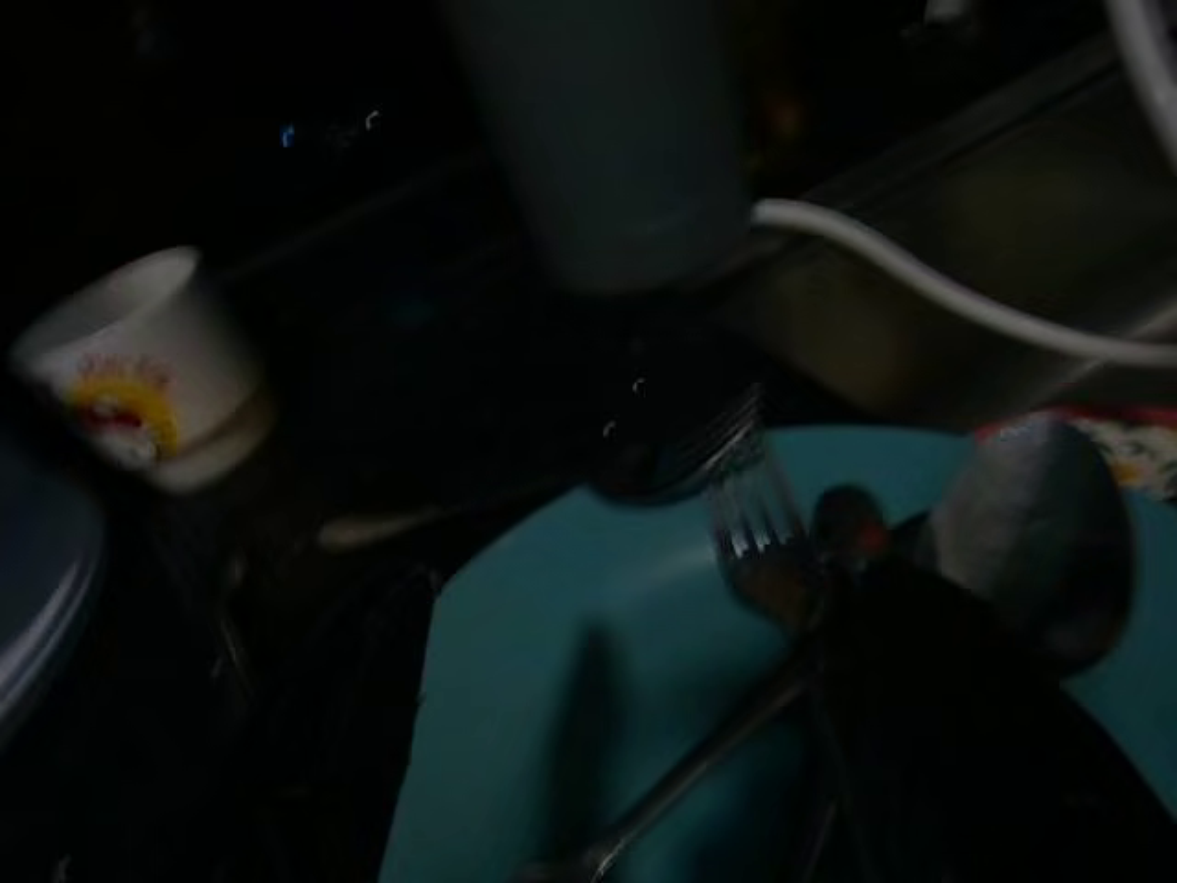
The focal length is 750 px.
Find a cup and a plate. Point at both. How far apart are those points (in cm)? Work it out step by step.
Cup: at (149, 368), depth ≈ 29.5 cm
Plate: at (594, 644), depth ≈ 19.9 cm
Offset in the image plane ≈ 19.7 cm
Depth offset = 29.5 − 19.9 = 9.6 cm
Distance = √(offset in the image plane² + depth offset²) = √(19.7² + 9.6²) = 21.9 cm
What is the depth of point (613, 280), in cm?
34.9
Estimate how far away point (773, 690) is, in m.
0.172
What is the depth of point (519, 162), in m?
0.332
